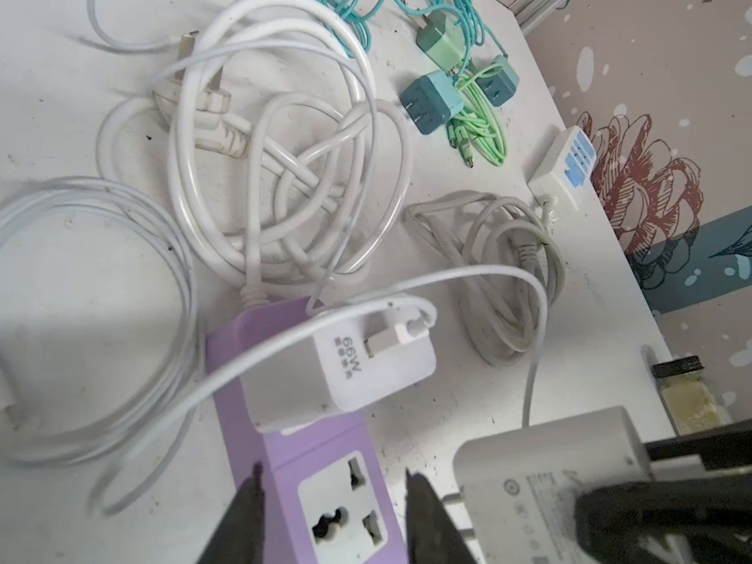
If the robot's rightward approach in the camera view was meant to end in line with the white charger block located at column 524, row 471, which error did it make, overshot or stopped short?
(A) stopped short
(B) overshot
(A)
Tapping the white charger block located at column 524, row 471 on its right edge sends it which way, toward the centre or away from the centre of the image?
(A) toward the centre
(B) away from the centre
(A)
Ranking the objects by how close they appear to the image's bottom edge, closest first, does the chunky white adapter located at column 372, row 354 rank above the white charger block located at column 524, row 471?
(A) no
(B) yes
(A)
